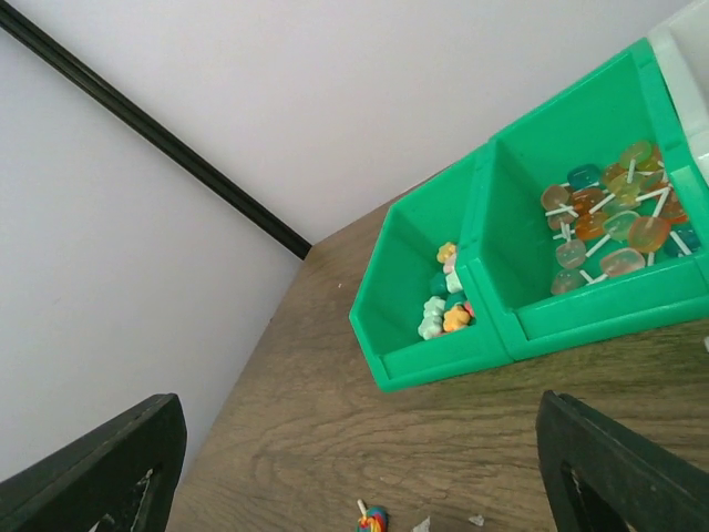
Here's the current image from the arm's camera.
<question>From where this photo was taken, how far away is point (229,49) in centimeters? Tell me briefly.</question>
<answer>Depth: 61.8 cm.</answer>
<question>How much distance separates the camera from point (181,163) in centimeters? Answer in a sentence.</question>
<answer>Its depth is about 82.8 cm.</answer>
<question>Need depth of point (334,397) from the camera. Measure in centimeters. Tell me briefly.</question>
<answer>Estimated at 45.3 cm.</answer>
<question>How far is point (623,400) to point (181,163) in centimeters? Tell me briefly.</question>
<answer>Somewhere around 81.1 cm.</answer>
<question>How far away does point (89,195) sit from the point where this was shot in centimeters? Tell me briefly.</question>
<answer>Maybe 72.8 cm.</answer>
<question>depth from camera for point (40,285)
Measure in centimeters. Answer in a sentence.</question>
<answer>It's roughly 65.0 cm from the lens.</answer>
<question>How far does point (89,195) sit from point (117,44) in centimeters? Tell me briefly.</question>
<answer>About 25.0 cm, straight-line.</answer>
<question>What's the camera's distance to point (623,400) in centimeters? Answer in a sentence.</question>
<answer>I'd estimate 22.5 cm.</answer>
